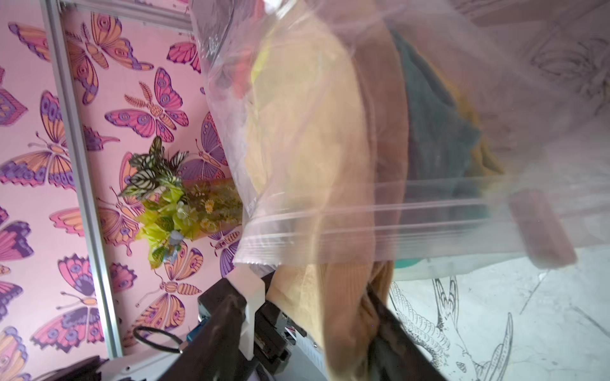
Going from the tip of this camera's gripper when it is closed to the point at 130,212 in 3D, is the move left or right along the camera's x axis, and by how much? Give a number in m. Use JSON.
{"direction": "left", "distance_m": 0.491}

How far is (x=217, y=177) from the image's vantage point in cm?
74.8

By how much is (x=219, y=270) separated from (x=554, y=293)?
78.8 cm

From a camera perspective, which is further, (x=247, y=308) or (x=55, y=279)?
(x=55, y=279)

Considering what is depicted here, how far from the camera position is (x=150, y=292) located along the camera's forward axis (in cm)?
64.5

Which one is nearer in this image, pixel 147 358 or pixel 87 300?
pixel 147 358

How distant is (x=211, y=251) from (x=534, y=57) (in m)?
0.807

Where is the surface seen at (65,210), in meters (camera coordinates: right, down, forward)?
(-0.602, 0.056, 0.549)

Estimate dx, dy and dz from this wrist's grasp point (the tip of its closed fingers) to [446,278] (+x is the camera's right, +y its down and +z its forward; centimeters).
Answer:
(14.0, 3.1, 10.8)

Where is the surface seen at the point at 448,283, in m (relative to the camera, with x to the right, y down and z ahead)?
(0.141, 0.085, 0.203)

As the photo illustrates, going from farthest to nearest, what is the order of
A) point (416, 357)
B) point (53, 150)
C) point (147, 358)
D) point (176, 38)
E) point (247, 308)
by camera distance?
point (176, 38)
point (53, 150)
point (147, 358)
point (247, 308)
point (416, 357)

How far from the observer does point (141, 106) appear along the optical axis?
2.080 ft

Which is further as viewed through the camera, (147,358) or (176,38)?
(176,38)

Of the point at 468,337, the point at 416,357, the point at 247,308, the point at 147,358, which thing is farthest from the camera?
the point at 147,358

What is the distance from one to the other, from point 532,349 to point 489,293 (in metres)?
0.039

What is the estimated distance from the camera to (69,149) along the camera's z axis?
1.765 ft

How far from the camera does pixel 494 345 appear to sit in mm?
179

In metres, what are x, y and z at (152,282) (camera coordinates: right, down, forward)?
(-0.446, 0.269, 0.647)

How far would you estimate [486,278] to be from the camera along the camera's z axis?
177 mm

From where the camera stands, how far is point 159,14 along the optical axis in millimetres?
639

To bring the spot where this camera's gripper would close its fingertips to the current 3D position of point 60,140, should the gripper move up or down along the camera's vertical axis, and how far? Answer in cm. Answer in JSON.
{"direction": "up", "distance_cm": 15.9}

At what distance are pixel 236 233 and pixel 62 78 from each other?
60.1 centimetres

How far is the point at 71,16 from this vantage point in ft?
1.816

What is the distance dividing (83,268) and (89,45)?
55.6 centimetres

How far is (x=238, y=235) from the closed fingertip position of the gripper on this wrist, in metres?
0.737

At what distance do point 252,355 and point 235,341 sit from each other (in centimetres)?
16.3

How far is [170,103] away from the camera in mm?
672
